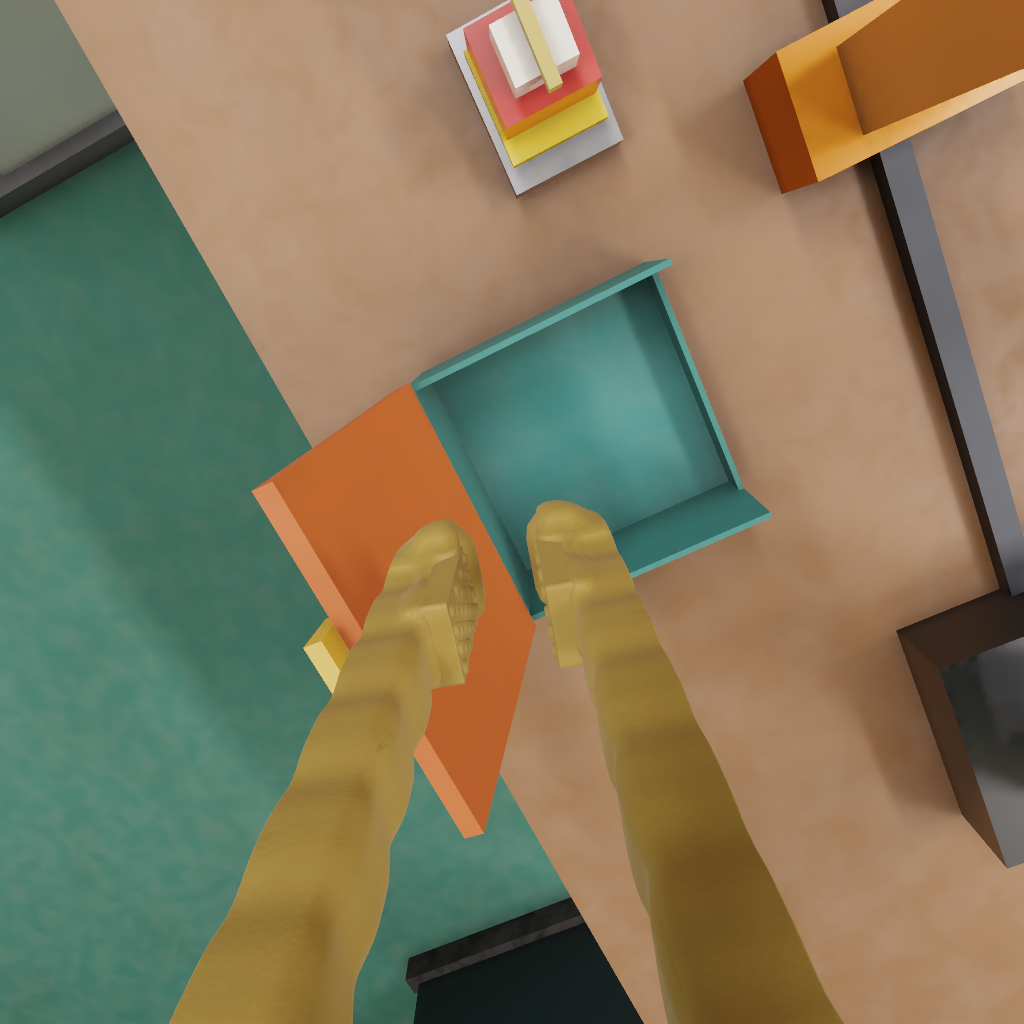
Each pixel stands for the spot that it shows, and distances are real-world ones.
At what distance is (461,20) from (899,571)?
1.327ft

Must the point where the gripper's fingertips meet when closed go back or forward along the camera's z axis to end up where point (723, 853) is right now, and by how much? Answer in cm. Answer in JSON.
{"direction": "back", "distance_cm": 10.1}

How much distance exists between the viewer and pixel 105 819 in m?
1.392

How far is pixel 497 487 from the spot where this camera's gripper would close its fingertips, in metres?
0.267

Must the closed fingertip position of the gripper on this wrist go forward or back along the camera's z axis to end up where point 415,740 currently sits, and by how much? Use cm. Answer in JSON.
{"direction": "back", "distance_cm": 5.4}

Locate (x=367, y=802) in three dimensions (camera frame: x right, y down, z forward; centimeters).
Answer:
(-1.8, 3.7, 9.2)

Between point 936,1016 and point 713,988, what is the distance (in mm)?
703

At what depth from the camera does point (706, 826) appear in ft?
0.251

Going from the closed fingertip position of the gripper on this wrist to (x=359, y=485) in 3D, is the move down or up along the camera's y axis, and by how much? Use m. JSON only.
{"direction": "up", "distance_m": 0.022}

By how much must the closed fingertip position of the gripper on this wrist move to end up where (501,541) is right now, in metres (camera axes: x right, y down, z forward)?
(-0.004, 0.004, 0.238)

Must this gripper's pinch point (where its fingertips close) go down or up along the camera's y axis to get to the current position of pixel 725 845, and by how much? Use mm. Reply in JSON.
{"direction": "down", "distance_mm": 21}

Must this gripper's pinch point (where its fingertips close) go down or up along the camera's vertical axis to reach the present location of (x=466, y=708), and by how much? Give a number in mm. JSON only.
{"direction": "down", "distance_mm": 64}

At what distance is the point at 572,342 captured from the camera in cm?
41.3

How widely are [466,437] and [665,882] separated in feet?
1.214

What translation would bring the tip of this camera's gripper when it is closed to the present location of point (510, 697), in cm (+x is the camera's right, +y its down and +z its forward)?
(0.1, 7.0, 15.1)

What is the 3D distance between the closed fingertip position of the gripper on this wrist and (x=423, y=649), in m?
0.043

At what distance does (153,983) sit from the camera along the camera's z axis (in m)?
1.517

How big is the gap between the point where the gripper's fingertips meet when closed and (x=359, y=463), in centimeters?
12.0

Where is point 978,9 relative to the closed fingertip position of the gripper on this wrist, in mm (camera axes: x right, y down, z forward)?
(155, -178, 66)

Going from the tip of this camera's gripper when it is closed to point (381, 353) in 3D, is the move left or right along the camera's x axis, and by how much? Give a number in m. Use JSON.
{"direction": "left", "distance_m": 0.074}
